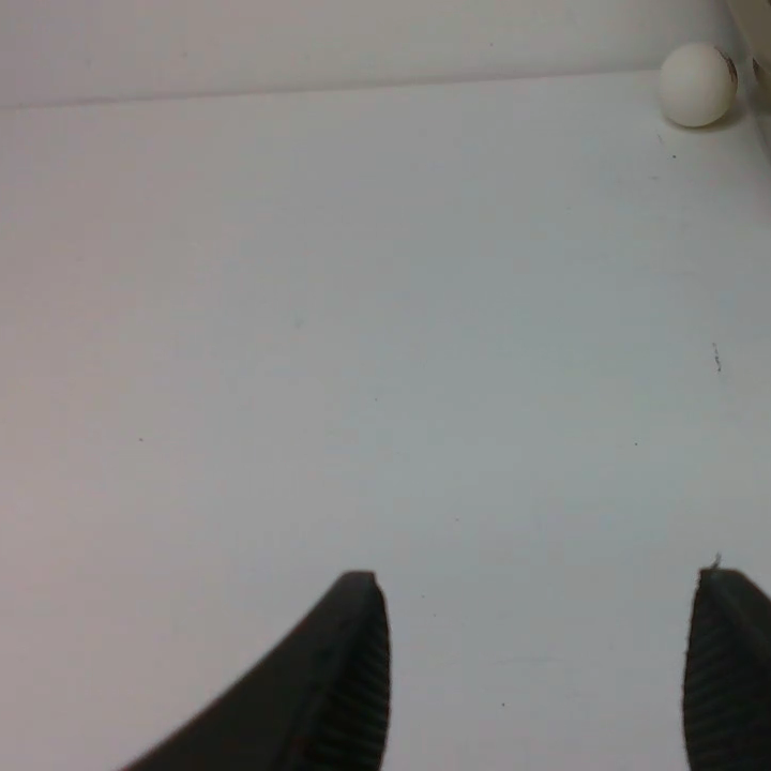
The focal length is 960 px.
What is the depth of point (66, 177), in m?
0.511
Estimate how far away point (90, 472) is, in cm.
34.2
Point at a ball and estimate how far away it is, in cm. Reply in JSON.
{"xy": [696, 71], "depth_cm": 49.4}
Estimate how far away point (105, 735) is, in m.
0.265
